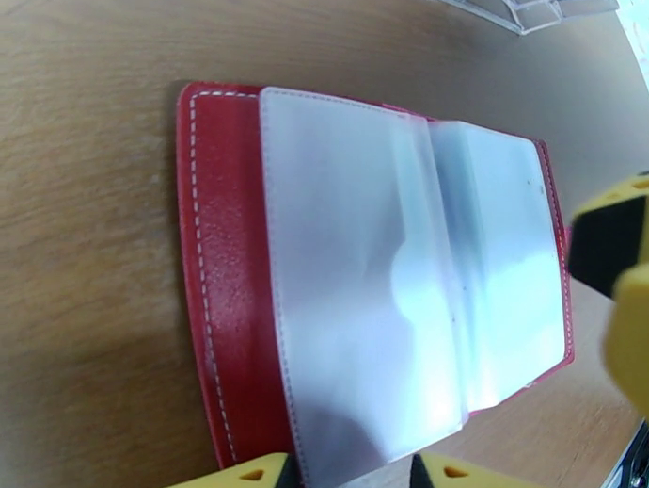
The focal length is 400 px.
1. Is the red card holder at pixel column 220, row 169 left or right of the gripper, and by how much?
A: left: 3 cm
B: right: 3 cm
A: left: 3 cm
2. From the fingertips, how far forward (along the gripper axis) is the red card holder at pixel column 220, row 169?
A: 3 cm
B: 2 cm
A: 3 cm
